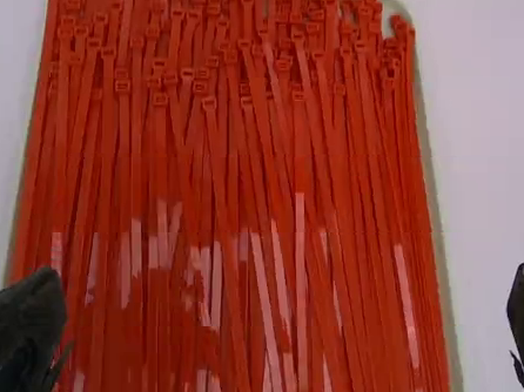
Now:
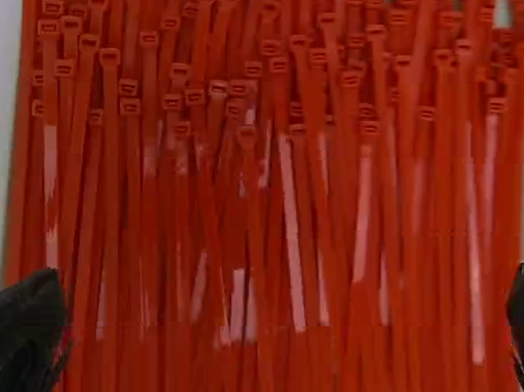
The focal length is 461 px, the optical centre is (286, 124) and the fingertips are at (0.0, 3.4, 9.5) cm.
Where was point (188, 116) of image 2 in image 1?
[165, 91]
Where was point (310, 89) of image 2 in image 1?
[254, 73]
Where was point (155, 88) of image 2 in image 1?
[141, 77]
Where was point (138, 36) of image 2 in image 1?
[128, 41]
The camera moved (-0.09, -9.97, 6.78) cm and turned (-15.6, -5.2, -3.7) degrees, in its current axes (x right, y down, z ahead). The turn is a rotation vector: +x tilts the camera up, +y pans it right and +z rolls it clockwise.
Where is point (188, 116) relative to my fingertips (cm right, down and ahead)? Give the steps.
Same point in image 1: (165, 91)
Lens distortion: small
With the camera's turn undone = (165, 91) rotated by (15.6, 5.2, 3.7) degrees = (210, -46)
Shift in y = -46 - 116 = -162 px
Pixels from centre = -46 - 124 = -170 px
Depth = (focal length * move down - pixels from centre * move ahead) / shift = (461 * (-9.97) - (-170) * 6.78) / (-162) = (-4596.17 - (-1152.6)) / (-162) = -3443.57 / (-162) = 21.3 cm
Right of the camera = (x - centre x) * depth / focal length = (188 - 286) * 21.3 / 461 = -4.5 cm
Down from the camera = (y - centre y) * depth / focal length = (116 - 124) * 21.3 / 461 = -0.4 cm
From the fingertips = (right, down, depth) - fingertips = (-4.5, -0.4, 21.3) - (0.0, 3.4, 9.5) = (-4.5, -3.8, 11.8) cm
Is that point where the fingertips would close? no
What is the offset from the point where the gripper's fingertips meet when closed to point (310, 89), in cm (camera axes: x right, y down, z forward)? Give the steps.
Same point in image 1: (254, 73)
Lens distortion: small
With the camera's turn undone = (254, 73) rotated by (15.6, 5.2, 3.7) degrees = (303, -62)
Shift in y = -62 - 89 = -151 px
Pixels from centre = -62 - 124 = -186 px
Depth = (focal length * move down - pixels from centre * move ahead) / shift = (461 * (-9.97) - (-186) * 6.78) / (-151) = (-4596.17 - (-1261.08)) / (-151) = -3335.09 / (-151) = 22.1 cm
Right of the camera = (x - centre x) * depth / focal length = (310 - 286) * 22.1 / 461 = 1.2 cm
Down from the camera = (y - centre y) * depth / focal length = (89 - 124) * 22.1 / 461 = -1.7 cm
From the fingertips = (right, down, depth) - fingertips = (1.2, -1.7, 22.1) - (0.0, 3.4, 9.5) = (1.2, -5.1, 12.6) cm
Is that point where the fingertips would close? no
